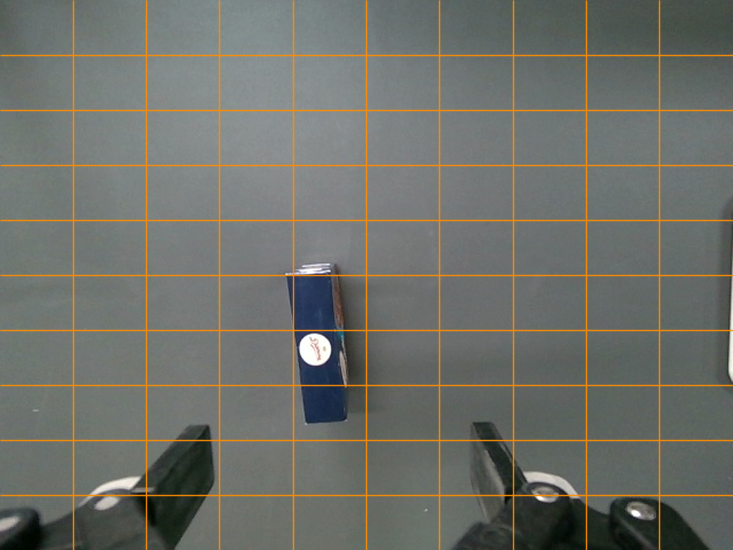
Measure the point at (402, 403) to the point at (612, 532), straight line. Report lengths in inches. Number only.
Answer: 19.4
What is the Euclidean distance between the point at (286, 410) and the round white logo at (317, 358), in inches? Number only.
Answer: 6.4
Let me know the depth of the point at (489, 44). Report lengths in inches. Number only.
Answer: 20.8
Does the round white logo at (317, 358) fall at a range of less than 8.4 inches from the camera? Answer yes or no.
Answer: no
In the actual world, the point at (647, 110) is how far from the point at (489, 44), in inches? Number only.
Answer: 8.3
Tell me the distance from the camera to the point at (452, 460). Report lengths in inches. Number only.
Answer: 22.9
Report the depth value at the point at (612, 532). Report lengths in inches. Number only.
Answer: 3.7
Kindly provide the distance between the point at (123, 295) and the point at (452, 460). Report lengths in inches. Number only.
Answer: 18.6
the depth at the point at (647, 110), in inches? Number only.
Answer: 21.3
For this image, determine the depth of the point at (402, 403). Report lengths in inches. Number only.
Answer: 22.6
